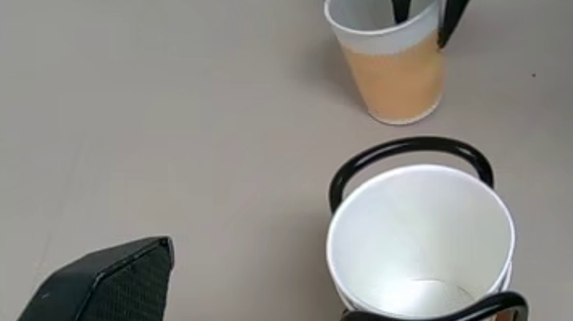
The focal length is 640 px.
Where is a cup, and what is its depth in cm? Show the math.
Location: (393, 58)
Edge pixels: (339, 43), (436, 43)
Span in pixels = 436 - 339 = 97 px
Physical span ≈ 5.8 cm
Depth = focal length × physical span / span in pixels = 640 × 5.8 / 97 = 38.3 cm
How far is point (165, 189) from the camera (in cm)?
43.6
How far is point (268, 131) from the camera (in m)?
0.450
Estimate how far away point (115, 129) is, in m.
0.480
